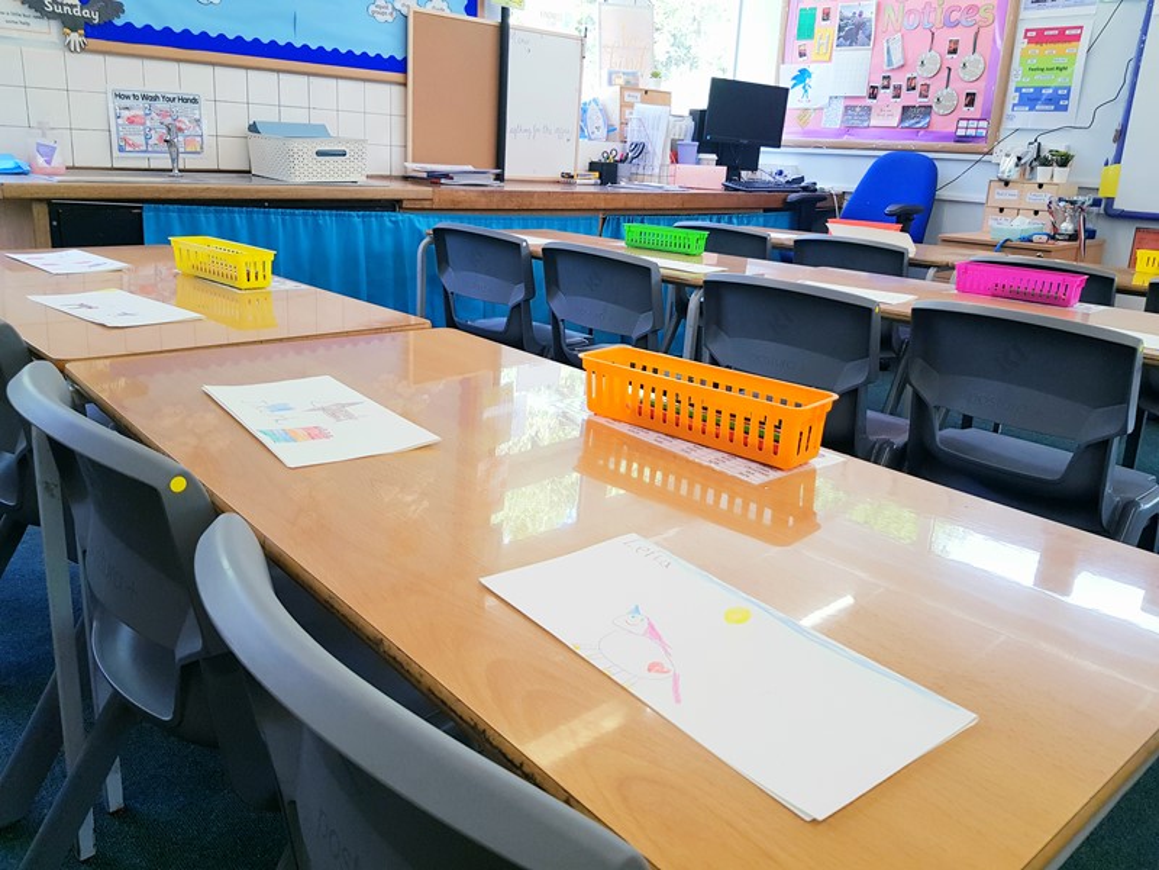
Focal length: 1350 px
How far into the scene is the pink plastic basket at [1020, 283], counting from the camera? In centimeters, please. 274.7 centimeters
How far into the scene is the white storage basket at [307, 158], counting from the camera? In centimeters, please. 337.6 centimeters
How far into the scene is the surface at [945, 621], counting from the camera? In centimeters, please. 150.4 centimeters
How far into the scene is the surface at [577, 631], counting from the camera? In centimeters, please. 147.4 centimeters
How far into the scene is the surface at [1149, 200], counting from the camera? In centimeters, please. 418.0 centimeters
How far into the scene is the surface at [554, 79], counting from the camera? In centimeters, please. 413.3 centimeters
